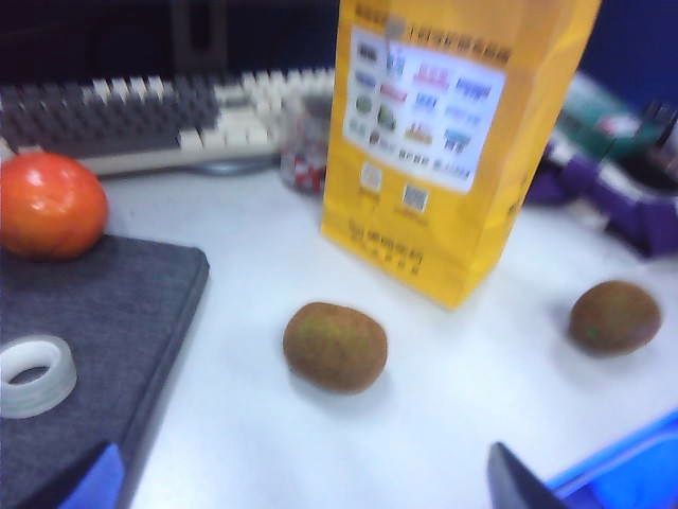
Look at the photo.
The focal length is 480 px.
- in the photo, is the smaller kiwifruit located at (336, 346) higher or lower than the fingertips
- Higher
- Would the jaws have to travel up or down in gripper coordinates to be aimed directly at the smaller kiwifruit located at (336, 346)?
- Down
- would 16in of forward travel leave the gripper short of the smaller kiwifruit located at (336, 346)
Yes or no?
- No
